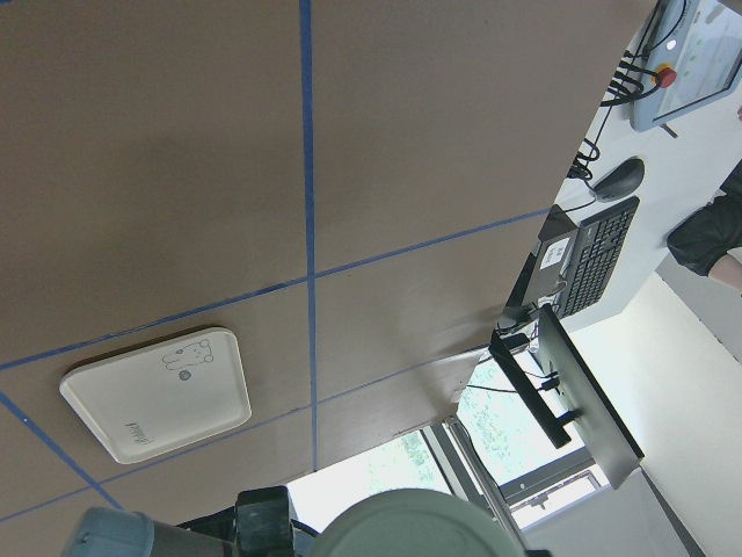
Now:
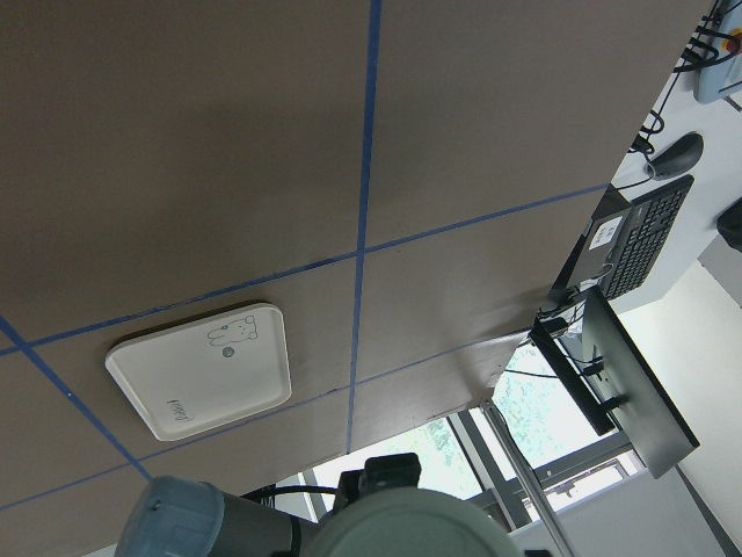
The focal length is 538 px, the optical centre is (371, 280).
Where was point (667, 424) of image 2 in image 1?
[615, 436]
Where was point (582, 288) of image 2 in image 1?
[539, 305]
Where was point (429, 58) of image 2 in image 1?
[362, 99]
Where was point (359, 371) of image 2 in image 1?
[320, 391]
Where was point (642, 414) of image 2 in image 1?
[595, 427]
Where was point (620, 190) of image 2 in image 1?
[567, 213]
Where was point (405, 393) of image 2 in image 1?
[368, 411]
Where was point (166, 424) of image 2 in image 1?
[125, 446]
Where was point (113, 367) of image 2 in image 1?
[68, 392]
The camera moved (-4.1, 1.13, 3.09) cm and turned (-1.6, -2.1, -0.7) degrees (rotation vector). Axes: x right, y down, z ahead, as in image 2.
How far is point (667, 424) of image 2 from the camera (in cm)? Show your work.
Same point in image 1: (615, 436)
Lens distortion: small
With the camera's turn undone = (615, 436) rotated by (1.6, 2.1, 0.7) degrees = (635, 426)
Disparity in x = 635 - 667 = -32 px
Pixels from centre = 635 - 371 = 264 px
Depth = (focal length * move right - pixels from centre * move ahead) / disparity = (538 * (-4.1) - 264 * 3.09) / (-32) = (-2205.8 - 815.76) / (-32) = -3021.56 / (-32) = 94.4 cm
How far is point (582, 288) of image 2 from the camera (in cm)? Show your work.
Same point in image 1: (539, 305)
Lens distortion: small
With the camera's turn undone = (539, 305) rotated by (1.6, 2.1, 0.7) degrees = (560, 292)
Disparity in x = 560 - 582 = -22 px
Pixels from centre = 560 - 371 = 189 px
Depth = (focal length * move right - pixels from centre * move ahead) / disparity = (538 * (-4.1) - 189 * 3.09) / (-22) = (-2205.8 - 584.01) / (-22) = -2789.81 / (-22) = 126.8 cm
